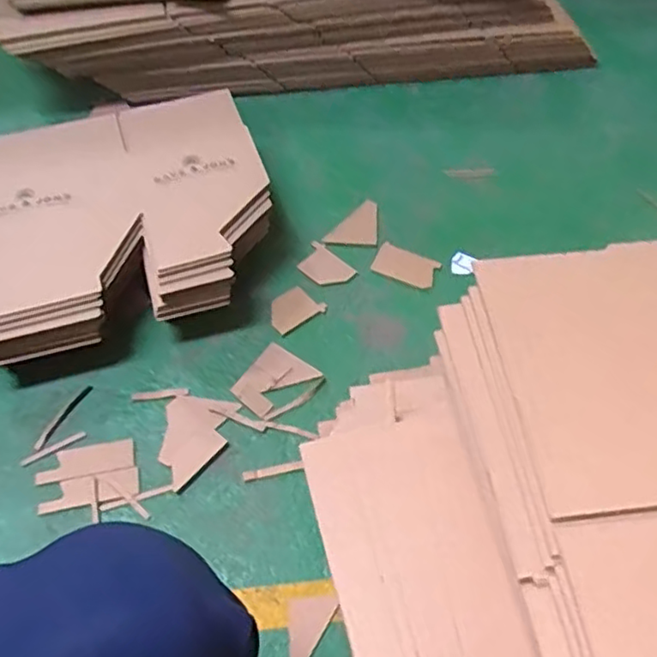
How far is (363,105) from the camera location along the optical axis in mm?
1353

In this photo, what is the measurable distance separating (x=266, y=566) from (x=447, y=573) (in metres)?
0.41

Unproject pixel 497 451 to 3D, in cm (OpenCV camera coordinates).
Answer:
(10.0, 7.3, 37.3)

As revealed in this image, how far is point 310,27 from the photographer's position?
4.262 feet

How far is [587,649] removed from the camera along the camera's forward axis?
0.31 metres

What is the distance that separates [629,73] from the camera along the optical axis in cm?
141.5

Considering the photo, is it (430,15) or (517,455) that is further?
(430,15)

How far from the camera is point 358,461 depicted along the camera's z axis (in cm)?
44.8

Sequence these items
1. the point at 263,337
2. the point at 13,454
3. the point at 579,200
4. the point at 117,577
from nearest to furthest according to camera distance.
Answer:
the point at 117,577 → the point at 13,454 → the point at 263,337 → the point at 579,200

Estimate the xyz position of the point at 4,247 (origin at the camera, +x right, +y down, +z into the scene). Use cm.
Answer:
(-49.5, -12.4, 96.8)

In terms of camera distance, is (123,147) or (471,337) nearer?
(471,337)

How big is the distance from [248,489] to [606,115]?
3.582ft

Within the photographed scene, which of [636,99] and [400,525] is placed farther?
[636,99]

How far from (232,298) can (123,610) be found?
0.65 meters

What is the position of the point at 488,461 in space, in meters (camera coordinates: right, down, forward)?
(0.095, 0.078, 0.374)

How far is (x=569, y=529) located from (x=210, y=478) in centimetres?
55.5

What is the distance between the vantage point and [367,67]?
1.36 metres

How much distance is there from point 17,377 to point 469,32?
1.14m

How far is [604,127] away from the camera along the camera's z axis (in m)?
1.32

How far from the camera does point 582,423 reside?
36.8 cm

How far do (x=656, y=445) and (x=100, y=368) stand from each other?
754mm

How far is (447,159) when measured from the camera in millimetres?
1267

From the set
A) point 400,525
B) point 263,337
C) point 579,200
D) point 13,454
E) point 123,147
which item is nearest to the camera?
point 400,525
